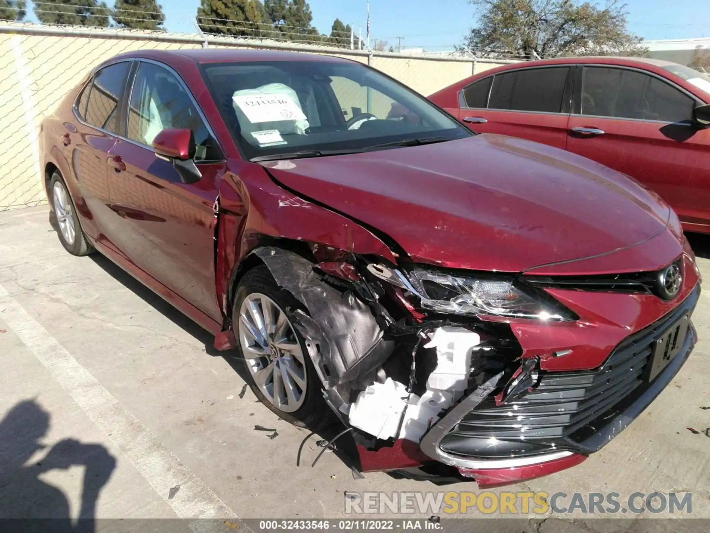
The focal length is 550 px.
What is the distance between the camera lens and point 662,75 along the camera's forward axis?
4496mm

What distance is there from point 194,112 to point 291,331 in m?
1.28

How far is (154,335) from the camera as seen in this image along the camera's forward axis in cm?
348

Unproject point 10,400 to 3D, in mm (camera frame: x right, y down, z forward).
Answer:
(-1759, 683, 2834)

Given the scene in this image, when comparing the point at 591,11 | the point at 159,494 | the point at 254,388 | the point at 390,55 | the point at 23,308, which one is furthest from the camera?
the point at 591,11

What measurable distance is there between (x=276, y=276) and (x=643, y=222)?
146cm

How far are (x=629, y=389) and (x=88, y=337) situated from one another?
3.05 metres

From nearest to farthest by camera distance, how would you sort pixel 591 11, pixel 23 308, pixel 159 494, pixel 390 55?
pixel 159 494, pixel 23 308, pixel 390 55, pixel 591 11

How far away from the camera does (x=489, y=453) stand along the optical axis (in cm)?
181

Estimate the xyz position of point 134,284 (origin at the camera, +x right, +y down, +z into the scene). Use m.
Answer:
(-1.72, 0.14, 4.31)

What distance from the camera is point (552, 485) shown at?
2.20 m

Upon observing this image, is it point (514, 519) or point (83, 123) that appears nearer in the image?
point (514, 519)

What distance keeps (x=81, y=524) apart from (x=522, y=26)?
2447 cm

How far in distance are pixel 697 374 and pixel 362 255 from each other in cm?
209

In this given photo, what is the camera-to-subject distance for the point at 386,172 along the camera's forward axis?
92.6 inches

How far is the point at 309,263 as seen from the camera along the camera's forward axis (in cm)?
221

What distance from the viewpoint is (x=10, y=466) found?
236 cm

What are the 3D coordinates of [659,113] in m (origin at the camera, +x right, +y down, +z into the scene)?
(2.45, -1.23, 4.47)

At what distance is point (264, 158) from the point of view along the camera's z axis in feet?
8.34

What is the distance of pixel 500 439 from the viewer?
183 centimetres

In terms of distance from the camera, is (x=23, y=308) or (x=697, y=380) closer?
(x=697, y=380)

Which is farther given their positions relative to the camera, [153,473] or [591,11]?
[591,11]

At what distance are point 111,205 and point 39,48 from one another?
4090 mm
